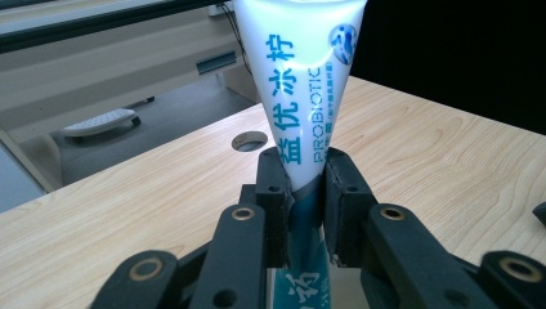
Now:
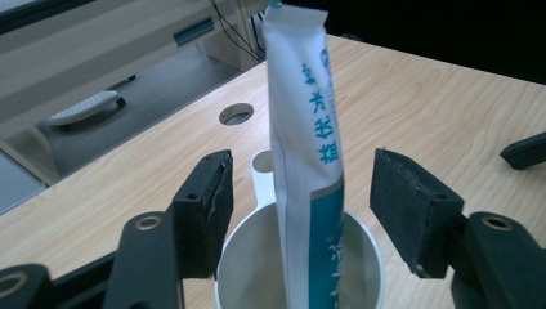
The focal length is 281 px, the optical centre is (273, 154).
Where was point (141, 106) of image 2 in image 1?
[155, 127]
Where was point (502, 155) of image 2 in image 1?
[535, 212]
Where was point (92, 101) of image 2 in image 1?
[108, 116]
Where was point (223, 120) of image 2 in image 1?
[235, 146]
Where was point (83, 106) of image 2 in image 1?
[99, 120]
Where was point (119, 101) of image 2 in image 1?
[134, 120]
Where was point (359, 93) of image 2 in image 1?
[378, 133]
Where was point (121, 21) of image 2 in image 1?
[150, 45]
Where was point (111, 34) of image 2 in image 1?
[138, 56]
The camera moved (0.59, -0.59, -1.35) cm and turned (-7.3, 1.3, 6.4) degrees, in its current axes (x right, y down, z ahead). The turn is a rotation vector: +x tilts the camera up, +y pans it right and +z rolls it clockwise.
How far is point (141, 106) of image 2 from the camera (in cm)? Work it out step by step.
Match in image 1: (155, 127)
Lens distortion: small
With the camera's turn undone = (155, 127) rotated by (7.3, -1.3, -6.4) degrees = (141, 104)
Shift in y = 104 - 106 = -2 px, too small to triangulate
Estimated depth: about 169.2 cm
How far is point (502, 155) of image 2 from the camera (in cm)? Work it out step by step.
Match in image 1: (535, 212)
Lens distortion: small
With the camera's turn undone = (535, 212) rotated by (7.3, -1.3, -6.4) degrees = (523, 147)
Shift in x = 523 - 502 = 21 px
Pixels from centre = 523 - 273 = 250 px
Depth = (focal length * move right - pixels from centre * move ahead) / shift = (281 * 0.59 - 250 * (-1.35)) / 21 = (165.79 - (-337.5)) / 21 = 503.29 / 21 = 24.0 cm
